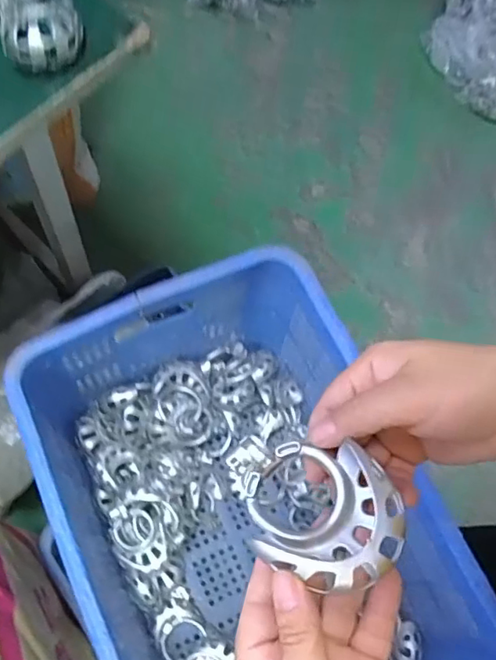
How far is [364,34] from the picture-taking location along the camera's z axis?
58.31 inches

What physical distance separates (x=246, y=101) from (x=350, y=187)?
344 mm

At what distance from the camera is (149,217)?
1.447 m

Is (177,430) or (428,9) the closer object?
(177,430)

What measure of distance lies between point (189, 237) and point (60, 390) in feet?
2.912

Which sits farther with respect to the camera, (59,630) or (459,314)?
(459,314)

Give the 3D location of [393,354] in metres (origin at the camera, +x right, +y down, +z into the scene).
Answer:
(0.072, 0.014, 0.291)

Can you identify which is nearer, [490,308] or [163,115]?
[490,308]

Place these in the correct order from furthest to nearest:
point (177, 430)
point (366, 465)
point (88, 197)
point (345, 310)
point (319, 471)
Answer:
1. point (88, 197)
2. point (345, 310)
3. point (177, 430)
4. point (319, 471)
5. point (366, 465)

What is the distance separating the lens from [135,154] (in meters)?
1.393

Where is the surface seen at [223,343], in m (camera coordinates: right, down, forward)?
(-0.036, 0.020, 0.790)

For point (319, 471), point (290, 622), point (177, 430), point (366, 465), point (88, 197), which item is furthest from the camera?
point (88, 197)

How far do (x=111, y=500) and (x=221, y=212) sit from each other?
3.125 ft

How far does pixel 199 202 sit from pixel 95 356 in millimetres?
890

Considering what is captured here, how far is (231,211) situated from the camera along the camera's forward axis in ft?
4.902

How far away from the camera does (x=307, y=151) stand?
1424mm

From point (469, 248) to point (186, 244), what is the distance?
2.186 feet

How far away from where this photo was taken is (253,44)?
1.493 m

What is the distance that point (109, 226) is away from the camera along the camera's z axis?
1411 millimetres

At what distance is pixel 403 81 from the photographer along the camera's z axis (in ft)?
4.647

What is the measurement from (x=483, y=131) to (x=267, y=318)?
890 millimetres

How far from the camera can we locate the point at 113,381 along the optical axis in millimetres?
727

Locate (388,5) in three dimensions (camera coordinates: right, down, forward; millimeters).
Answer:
(333, -781, 1523)
